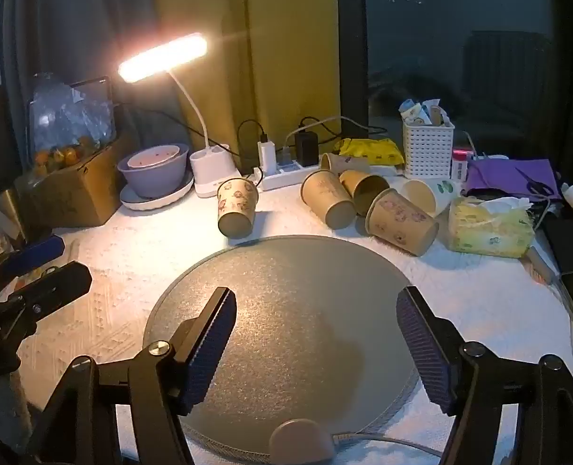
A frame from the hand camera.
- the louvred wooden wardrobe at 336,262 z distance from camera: No louvred wooden wardrobe in this image
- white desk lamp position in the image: 207,169
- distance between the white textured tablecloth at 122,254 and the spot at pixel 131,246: 2.3 cm
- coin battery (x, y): No coin battery in this image
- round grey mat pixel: 282,283
